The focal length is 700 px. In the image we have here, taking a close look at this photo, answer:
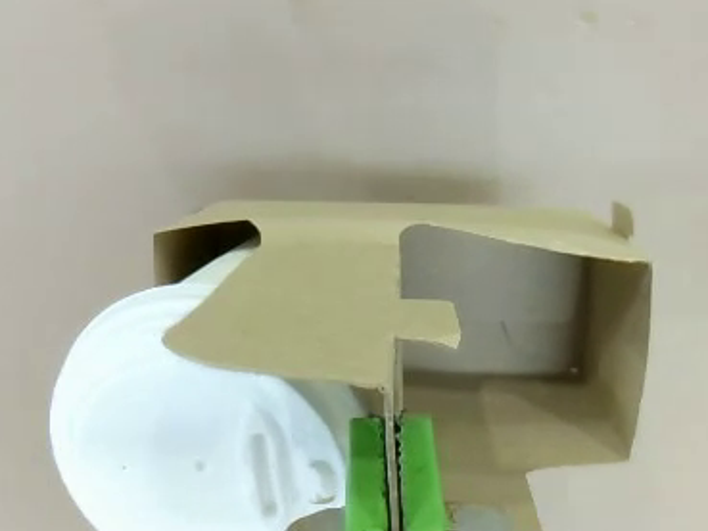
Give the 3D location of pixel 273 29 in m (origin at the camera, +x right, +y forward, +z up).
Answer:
(-0.046, 0.384, 0.136)

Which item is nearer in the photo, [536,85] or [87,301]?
[536,85]

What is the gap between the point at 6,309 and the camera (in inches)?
16.63

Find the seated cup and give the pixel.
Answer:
[183, 441]

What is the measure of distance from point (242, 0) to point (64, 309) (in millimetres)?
223

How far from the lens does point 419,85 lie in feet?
1.29

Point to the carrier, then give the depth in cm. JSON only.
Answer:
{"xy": [584, 347], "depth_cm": 40.3}

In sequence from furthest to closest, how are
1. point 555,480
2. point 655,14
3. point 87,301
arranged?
point 555,480 > point 87,301 > point 655,14

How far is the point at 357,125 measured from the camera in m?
0.40

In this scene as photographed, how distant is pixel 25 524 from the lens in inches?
18.16

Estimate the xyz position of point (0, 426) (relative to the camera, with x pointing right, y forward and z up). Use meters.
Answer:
(-0.251, 0.442, -0.112)

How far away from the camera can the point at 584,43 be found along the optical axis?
1.267 feet

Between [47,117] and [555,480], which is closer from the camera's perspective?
[47,117]

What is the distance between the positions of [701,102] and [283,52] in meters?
0.26

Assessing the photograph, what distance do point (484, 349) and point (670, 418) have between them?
0.16 metres

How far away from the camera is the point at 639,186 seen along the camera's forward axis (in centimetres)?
40.6

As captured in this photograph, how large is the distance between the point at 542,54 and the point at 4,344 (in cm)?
39.0

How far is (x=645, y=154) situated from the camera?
1.318 ft

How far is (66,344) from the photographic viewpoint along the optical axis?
42.8cm
